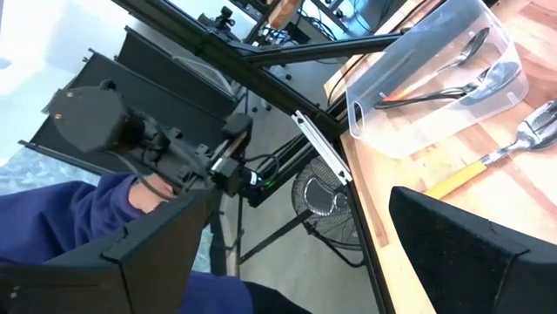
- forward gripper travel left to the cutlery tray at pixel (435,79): 33.4 cm
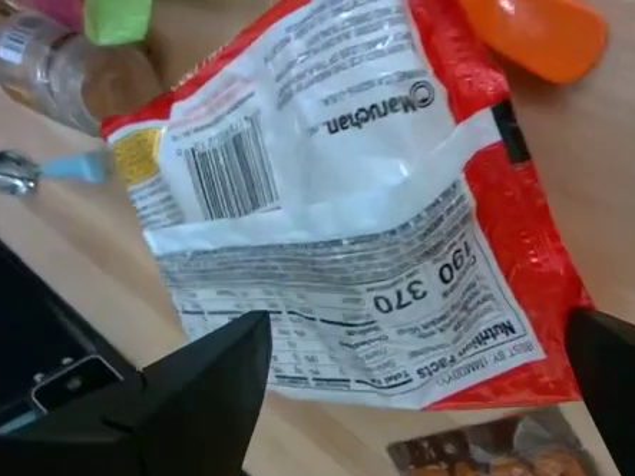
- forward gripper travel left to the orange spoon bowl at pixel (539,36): 1.8 cm
